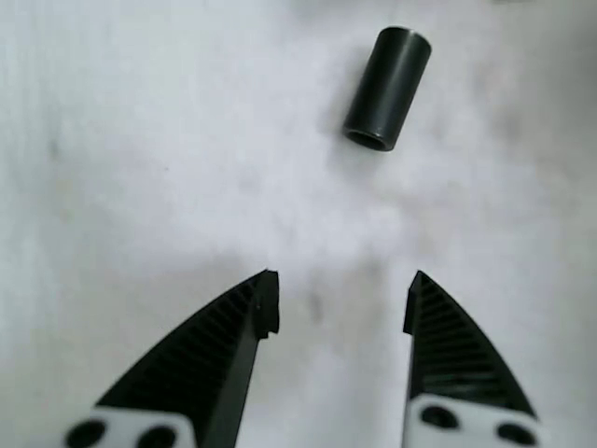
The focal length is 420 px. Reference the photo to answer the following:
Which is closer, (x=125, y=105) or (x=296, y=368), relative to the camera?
(x=296, y=368)

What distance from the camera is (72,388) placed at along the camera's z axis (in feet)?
0.499

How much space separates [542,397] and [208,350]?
0.337ft

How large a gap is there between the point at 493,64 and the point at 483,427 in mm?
118

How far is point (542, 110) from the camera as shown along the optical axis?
13.8 centimetres

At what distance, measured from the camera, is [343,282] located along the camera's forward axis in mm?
141

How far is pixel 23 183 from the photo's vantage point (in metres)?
0.165

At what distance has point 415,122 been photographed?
0.144m

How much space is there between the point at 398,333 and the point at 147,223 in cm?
9.6

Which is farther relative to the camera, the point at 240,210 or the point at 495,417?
the point at 240,210

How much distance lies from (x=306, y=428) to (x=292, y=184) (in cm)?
8.2

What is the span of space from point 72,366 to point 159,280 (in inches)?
1.75

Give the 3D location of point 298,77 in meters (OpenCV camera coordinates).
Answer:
(0.000, -0.053, 0.152)

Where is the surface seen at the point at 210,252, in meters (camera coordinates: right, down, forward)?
(-0.032, 0.010, 0.150)

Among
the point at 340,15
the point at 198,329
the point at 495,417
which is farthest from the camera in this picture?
the point at 340,15

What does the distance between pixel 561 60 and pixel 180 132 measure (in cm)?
13.3

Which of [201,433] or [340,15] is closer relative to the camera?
[201,433]

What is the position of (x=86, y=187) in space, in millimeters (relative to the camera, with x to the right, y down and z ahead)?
(-81, -14, 160)

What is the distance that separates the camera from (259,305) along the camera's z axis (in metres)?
0.116

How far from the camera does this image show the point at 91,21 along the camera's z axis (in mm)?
169

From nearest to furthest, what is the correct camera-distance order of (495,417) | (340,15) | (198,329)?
(495,417)
(198,329)
(340,15)

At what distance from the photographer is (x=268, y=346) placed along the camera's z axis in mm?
143

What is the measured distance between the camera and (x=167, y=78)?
160 mm
